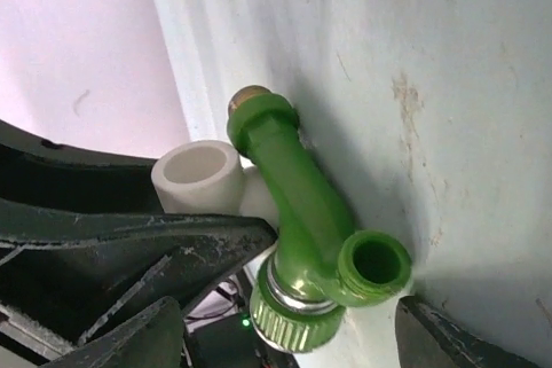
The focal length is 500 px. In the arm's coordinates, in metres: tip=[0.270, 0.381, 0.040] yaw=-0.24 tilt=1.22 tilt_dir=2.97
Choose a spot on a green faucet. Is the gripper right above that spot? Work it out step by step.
Green faucet: at (334, 268)
Where the gripper would land: (326, 292)
Error right in the image: about -0.002 m
Error up in the image: about 0.008 m
Image right, in the arm's axes = (cos(yaw), sin(yaw)) = (cos(-0.24), sin(-0.24)) = (0.971, -0.238)
Image up, in the arm's axes = (-sin(yaw), cos(yaw)) = (0.238, 0.971)
Move = error right * image right + error up * image up = -0.002 * (0.971, -0.238) + 0.008 * (0.238, 0.971) = (0.000, 0.008) m
Goal = tip + move = (0.270, 0.381) + (0.000, 0.008) = (0.270, 0.389) m
Length of the move = sqrt(0.000^2 + 0.008^2) = 0.008 m
Lined up (within 0.02 m)? 0.008 < 0.02, so yes
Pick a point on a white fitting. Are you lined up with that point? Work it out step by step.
White fitting: at (203, 182)
Where the gripper would land: (326, 292)
Error right in the image: about -0.056 m
Error up in the image: about 0.002 m
Image right, in the arm's axes = (cos(yaw), sin(yaw)) = (cos(-0.24), sin(-0.24)) = (0.971, -0.238)
Image up, in the arm's axes = (-sin(yaw), cos(yaw)) = (0.238, 0.971)
Move = error right * image right + error up * image up = -0.056 * (0.971, -0.238) + 0.002 * (0.238, 0.971) = (-0.054, 0.015) m
Goal = tip + move = (0.270, 0.381) + (-0.054, 0.015) = (0.216, 0.396) m
Length of the move = sqrt((-0.054)^2 + 0.015^2) = 0.056 m
Lined up (within 0.02 m)? 0.056 >= 0.02, so no
